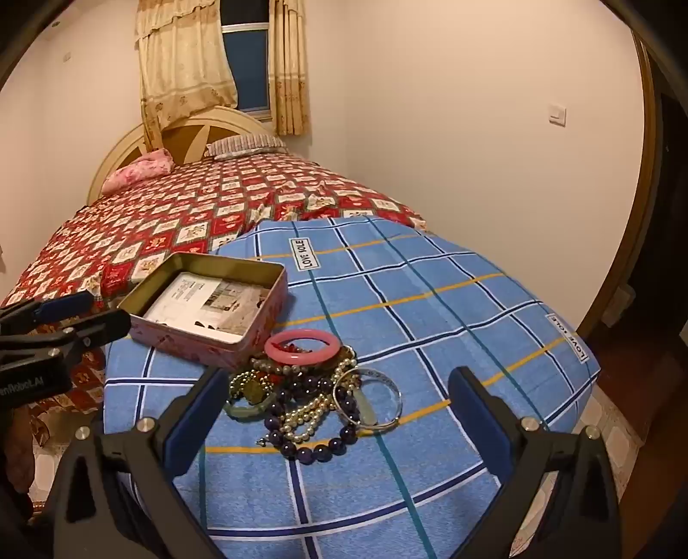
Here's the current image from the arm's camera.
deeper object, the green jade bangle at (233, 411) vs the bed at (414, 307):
the bed
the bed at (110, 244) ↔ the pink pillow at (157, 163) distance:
1338 mm
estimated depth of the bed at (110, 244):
569 mm
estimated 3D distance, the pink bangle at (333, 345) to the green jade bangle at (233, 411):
116 mm
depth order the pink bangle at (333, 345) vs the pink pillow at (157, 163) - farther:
the pink pillow
